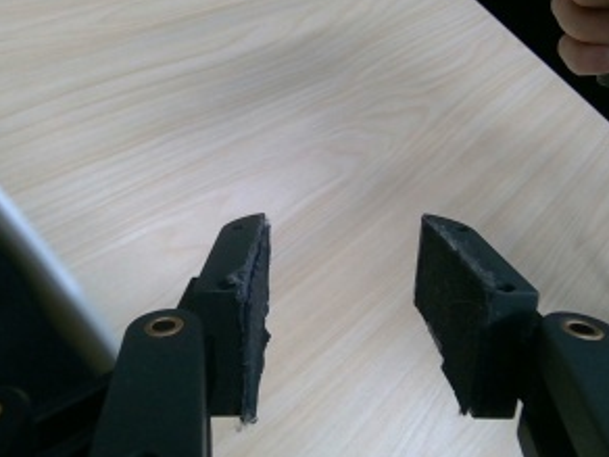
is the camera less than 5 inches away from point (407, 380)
nope

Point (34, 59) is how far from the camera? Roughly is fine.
approx. 11 inches

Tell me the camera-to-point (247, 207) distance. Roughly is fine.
approx. 11 inches

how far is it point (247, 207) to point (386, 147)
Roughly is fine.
approx. 5 inches

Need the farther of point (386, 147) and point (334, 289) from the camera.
point (386, 147)

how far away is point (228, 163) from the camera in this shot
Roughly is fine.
approx. 12 inches

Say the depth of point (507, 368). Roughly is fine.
approx. 3 inches

